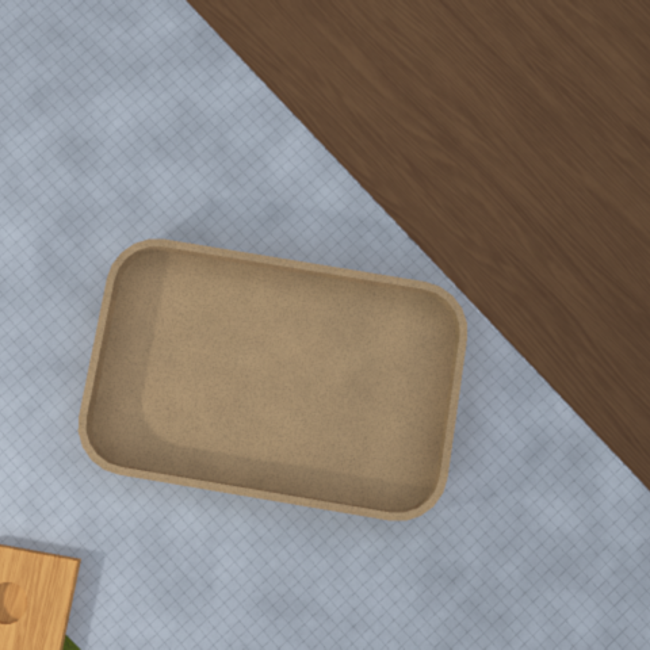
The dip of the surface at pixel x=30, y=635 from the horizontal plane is 0°.
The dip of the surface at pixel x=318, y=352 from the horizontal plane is 0°.
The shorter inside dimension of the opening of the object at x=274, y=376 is 209 mm.
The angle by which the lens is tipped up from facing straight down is 8°.
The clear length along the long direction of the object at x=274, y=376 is 330 mm.
